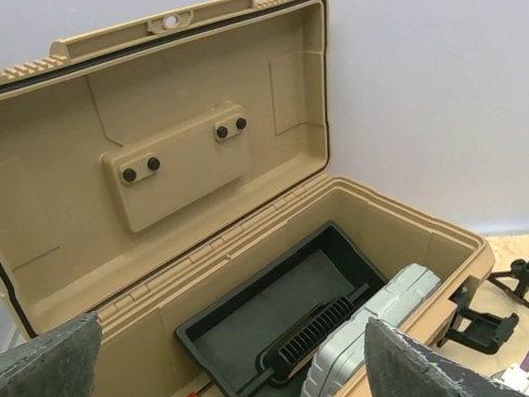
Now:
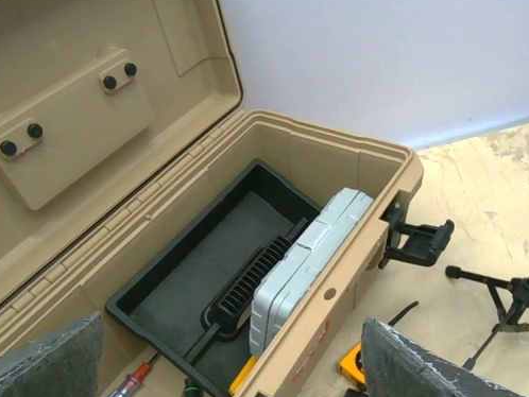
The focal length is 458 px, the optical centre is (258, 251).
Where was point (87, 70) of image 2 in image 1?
[206, 118]
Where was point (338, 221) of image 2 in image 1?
[405, 293]
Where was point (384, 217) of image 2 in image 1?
[452, 298]
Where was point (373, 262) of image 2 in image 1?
[435, 340]
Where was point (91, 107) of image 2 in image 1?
[202, 151]
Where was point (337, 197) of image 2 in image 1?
[406, 271]
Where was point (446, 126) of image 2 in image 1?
[509, 220]
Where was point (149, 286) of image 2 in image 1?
[214, 320]
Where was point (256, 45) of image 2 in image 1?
[347, 117]
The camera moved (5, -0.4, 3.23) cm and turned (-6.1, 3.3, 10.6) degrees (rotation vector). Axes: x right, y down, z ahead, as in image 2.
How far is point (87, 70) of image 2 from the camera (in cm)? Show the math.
Match in image 1: (206, 118)
Lens distortion: small
Corrected for the turn = (206, 118) rotated by (6.1, -3.3, -10.6) degrees = (147, 77)
Shift in x = 147 - 87 = 60 px
Pixels from centre = 147 - 258 = -111 px
Depth = (focal length * move right - pixels from centre * move ahead) / shift = (458 * 5 - (-111) * 3.23) / 60 = (2290 - (-358.53)) / 60 = 2648.53 / 60 = 44.1 cm
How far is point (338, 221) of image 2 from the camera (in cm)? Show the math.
Match in image 1: (405, 293)
Lens distortion: small
Corrected for the turn = (405, 293) rotated by (6.1, -3.3, -10.6) degrees = (377, 219)
Shift in x = 377 - 338 = 39 px
Pixels from centre = 377 - 258 = 119 px
Depth = (focal length * move right - pixels from centre * move ahead) / shift = (458 * 5 - 119 * 3.23) / 39 = (2290 - 384.37) / 39 = 1905.63 / 39 = 48.9 cm
